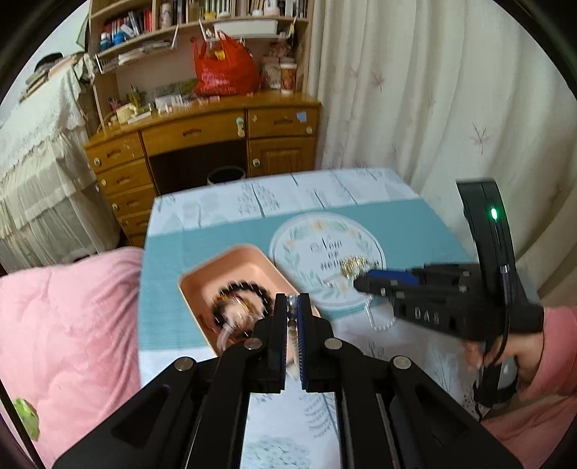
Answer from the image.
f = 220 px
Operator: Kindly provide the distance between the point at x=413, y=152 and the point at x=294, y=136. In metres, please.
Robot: About 0.612 m.
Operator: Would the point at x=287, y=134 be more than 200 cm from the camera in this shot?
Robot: Nope.
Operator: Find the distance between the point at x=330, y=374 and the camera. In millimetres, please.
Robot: About 70 mm.
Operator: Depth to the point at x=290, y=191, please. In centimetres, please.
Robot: About 49.0 cm.
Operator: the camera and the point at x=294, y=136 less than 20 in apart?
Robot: Nope.
